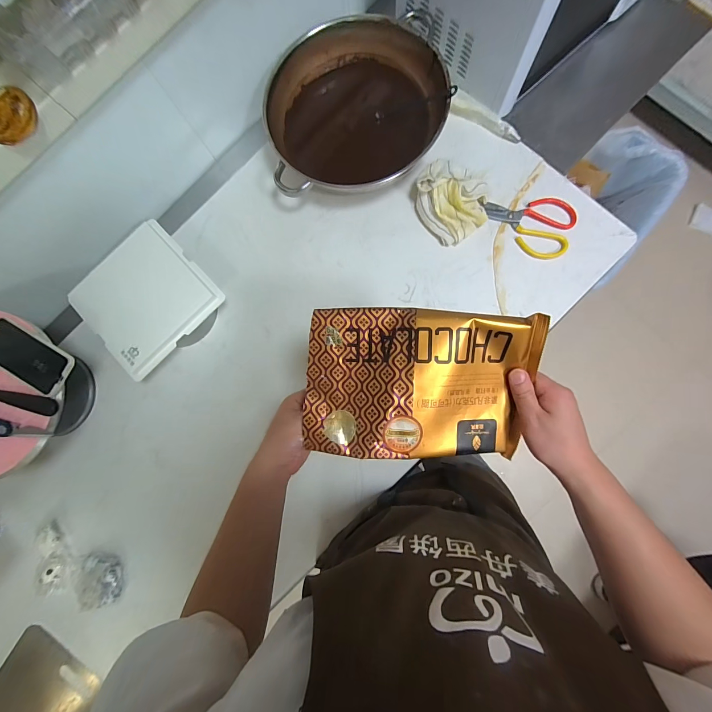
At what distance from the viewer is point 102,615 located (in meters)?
0.627

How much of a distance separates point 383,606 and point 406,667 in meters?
0.053

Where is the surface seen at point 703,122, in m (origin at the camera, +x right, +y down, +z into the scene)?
(1.398, -0.938, 1.272)

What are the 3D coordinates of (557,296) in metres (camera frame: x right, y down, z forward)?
(0.392, -0.116, 0.615)

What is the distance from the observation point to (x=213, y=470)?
67.6cm

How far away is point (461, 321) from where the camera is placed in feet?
1.169

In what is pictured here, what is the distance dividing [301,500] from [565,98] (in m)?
1.074

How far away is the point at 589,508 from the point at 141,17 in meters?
0.873

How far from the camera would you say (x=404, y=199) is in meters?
0.667

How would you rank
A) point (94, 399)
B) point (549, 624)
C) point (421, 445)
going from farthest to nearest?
point (94, 399)
point (421, 445)
point (549, 624)

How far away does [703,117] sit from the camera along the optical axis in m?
1.263

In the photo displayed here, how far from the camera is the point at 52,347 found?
544mm

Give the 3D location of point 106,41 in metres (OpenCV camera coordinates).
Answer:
(-0.362, -0.457, 0.460)

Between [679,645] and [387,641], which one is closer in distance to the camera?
[387,641]

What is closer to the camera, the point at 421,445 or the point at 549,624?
the point at 549,624

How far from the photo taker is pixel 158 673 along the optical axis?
24.4 cm

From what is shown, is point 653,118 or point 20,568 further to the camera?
point 653,118

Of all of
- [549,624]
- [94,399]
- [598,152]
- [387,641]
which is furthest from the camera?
[598,152]

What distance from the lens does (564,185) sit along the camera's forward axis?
0.633 metres

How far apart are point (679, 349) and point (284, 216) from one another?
5.698ft

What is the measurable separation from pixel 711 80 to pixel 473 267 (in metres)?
1.453

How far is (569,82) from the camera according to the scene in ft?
2.369

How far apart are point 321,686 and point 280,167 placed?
0.725m
